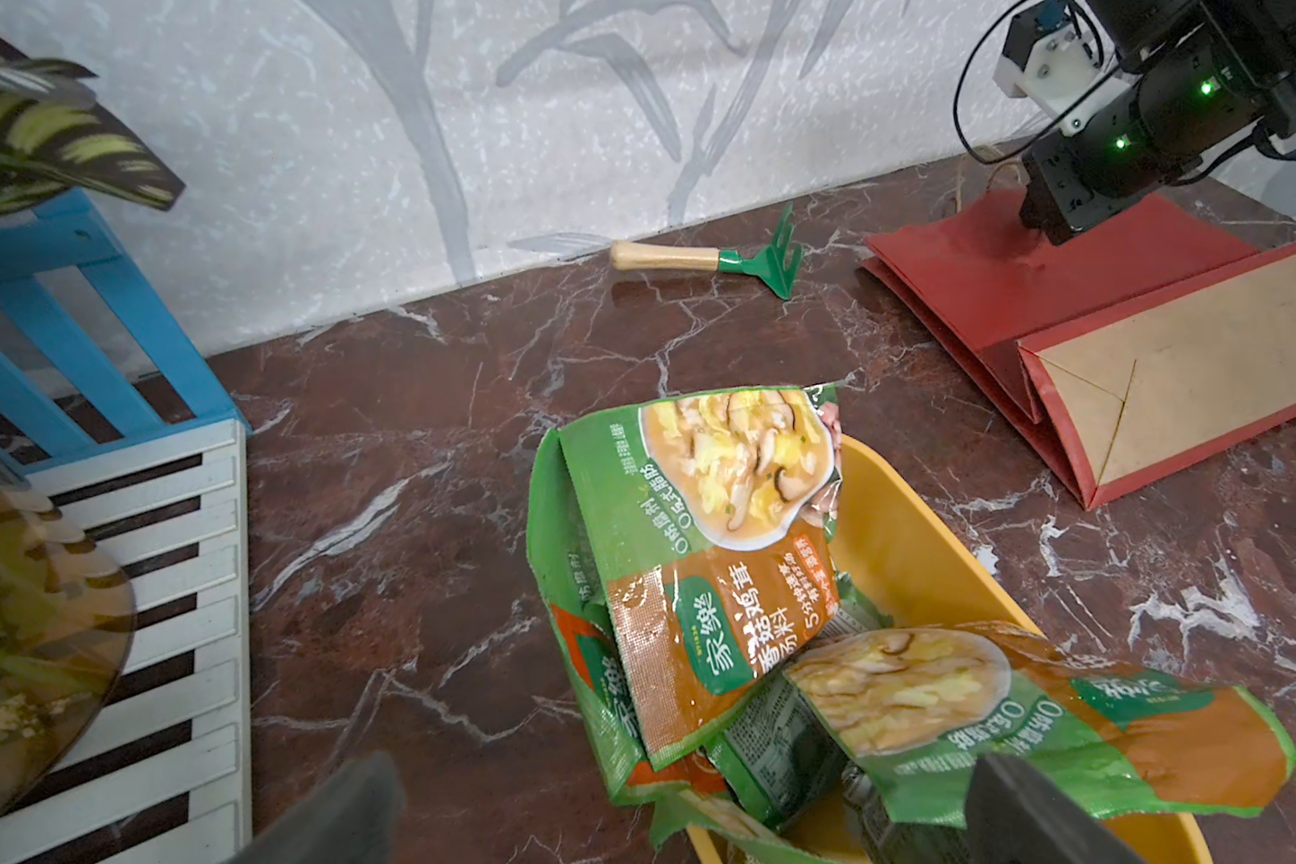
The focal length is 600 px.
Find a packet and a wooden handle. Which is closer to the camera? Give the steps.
Packet: at (1140, 739), depth: about 16.2 cm
Wooden handle: at (633, 258), depth: about 48.5 cm
Depths: 16.2 < 48.5
Closer: packet
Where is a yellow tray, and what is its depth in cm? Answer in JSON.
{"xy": [901, 552], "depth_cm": 30.7}
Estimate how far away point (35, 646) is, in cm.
25.7
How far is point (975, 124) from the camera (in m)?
0.702
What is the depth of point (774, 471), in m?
0.268
